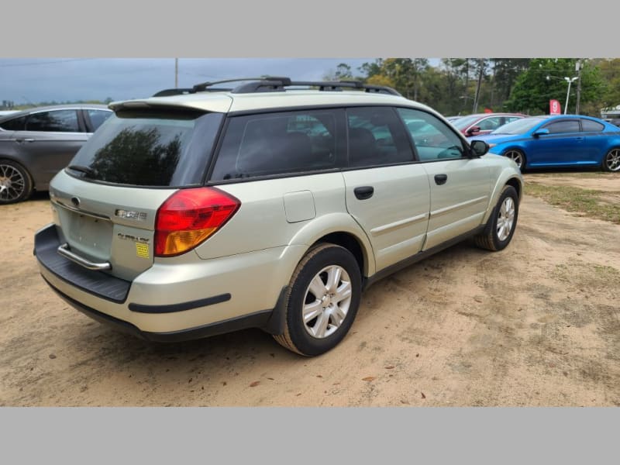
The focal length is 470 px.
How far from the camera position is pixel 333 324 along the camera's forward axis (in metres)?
3.23

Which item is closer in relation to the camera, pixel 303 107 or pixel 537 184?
pixel 303 107

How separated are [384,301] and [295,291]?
1422 millimetres

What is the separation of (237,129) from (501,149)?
9.49 meters

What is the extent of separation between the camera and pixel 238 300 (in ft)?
8.64

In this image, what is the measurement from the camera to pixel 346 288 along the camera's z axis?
10.7 ft

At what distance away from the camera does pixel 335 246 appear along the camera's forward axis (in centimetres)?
311

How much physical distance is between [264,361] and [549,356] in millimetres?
1907

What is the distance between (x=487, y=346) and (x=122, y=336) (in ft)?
8.76

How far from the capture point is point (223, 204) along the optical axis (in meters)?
2.51

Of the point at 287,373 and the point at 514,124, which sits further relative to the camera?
the point at 514,124

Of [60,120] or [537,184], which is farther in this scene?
[537,184]

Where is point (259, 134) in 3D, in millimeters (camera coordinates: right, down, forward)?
(-309, -596, 2844)

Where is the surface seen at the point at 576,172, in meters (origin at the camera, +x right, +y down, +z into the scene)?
(6.91, -1.55, 12.10)

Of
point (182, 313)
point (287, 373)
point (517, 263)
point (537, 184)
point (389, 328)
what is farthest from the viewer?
point (537, 184)

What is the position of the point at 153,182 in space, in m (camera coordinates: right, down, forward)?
(-0.86, -0.27, 2.57)

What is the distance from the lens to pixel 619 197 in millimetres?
8352

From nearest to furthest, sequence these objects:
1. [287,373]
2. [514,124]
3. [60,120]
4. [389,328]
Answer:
1. [287,373]
2. [389,328]
3. [60,120]
4. [514,124]

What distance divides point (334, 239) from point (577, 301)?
2272 mm

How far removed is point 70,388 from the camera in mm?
2877

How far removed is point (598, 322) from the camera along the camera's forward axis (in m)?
3.60

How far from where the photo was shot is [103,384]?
2.92 meters

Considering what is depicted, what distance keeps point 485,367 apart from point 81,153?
3.07 m
